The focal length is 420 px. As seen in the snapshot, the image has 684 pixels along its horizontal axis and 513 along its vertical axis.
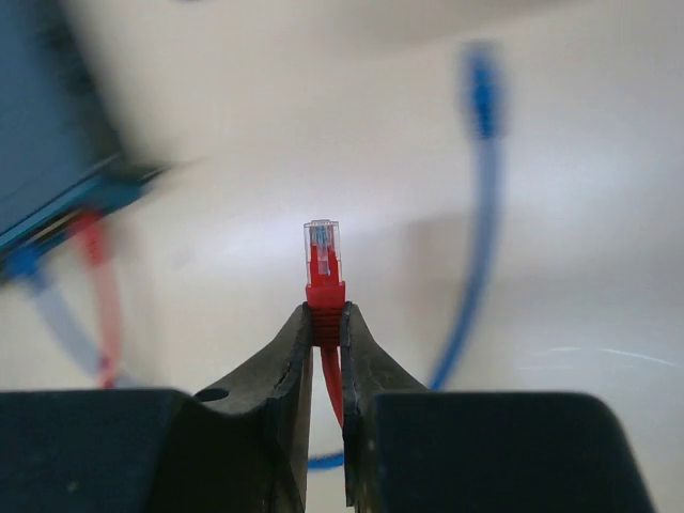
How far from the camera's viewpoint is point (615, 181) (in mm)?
179

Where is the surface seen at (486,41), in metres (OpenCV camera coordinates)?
(0.064, -0.098, 0.188)

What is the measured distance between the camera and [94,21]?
0.252 meters

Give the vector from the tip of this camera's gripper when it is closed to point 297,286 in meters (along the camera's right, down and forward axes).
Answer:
(-0.020, -0.004, 0.082)

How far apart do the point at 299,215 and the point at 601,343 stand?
0.157 m

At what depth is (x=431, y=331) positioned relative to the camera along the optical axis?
21.1 centimetres

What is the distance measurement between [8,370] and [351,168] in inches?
11.77

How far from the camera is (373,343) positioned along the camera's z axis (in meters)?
0.106

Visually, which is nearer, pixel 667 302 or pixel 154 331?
pixel 667 302

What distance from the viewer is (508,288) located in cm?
19.8

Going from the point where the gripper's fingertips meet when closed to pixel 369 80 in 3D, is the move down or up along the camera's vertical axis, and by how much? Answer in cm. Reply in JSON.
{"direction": "up", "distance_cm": 10.7}

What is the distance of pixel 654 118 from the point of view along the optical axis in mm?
173

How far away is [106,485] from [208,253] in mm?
225

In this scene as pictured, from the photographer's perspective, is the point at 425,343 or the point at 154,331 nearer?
the point at 425,343

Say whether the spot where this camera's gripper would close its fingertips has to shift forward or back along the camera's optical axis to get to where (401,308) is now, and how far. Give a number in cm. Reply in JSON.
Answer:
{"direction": "forward", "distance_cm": 6.5}

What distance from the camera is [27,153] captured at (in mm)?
224

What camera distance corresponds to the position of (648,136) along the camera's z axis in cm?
17.4

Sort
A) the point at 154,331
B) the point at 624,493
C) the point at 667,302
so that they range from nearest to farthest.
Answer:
1. the point at 624,493
2. the point at 667,302
3. the point at 154,331

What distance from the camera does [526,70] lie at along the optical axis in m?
0.185

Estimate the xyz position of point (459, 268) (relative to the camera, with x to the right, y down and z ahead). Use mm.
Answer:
(55, 4, 203)

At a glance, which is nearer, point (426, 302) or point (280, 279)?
point (426, 302)

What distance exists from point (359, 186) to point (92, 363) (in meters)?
0.220

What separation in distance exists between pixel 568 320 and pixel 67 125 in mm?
263

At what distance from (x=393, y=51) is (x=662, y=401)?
20.0cm

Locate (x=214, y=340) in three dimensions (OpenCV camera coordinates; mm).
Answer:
(-77, 48, 251)

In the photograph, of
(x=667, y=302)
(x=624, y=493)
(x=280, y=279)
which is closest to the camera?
(x=624, y=493)

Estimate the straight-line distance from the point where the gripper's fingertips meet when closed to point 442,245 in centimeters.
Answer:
8.1
